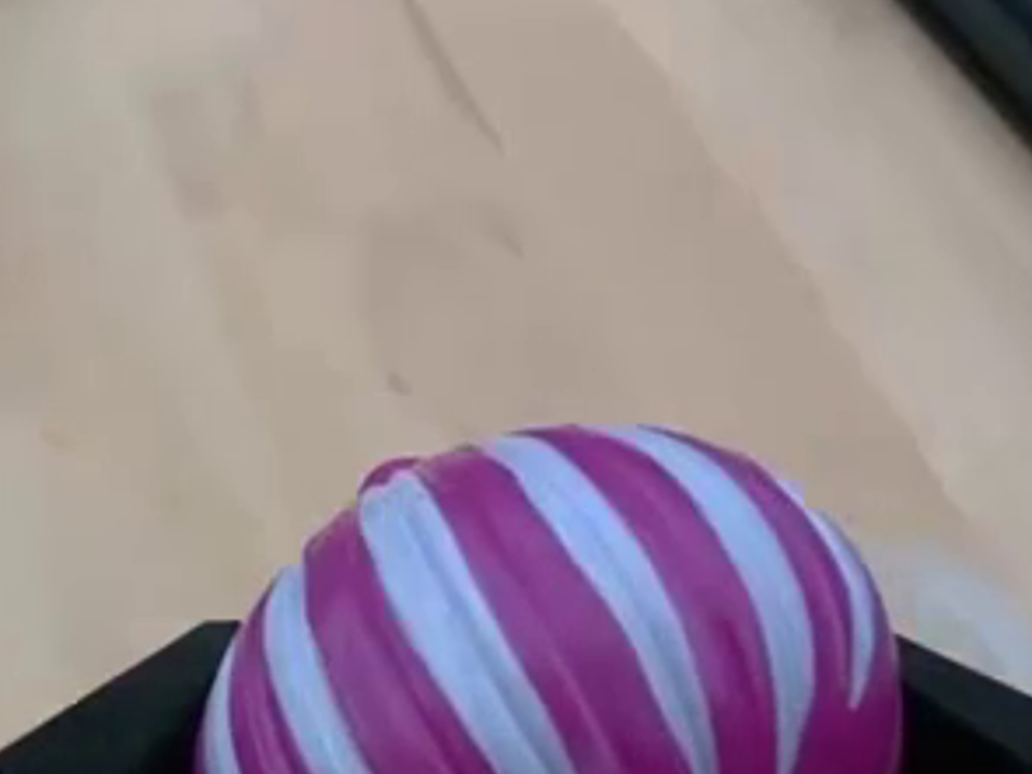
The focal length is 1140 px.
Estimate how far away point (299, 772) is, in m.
0.069
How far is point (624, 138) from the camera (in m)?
0.317
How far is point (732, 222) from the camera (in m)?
0.297
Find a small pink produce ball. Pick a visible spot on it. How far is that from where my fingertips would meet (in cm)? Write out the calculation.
Where the fingertips would meet: pixel (528, 666), depth ≈ 10.9 cm
Small pink produce ball: pixel (557, 712), depth ≈ 6.5 cm
Ahead = object depth − fingertip depth = 6.5 − 10.9 = -4.4 cm
Right of the fingertips ≈ -0.3 cm
Down from the fingertips ≈ -0.5 cm
Total distance = √(ahead² + right² + down²) = √((-4.4)² + (-0.3)² + (-0.5)²) = 4.4 cm
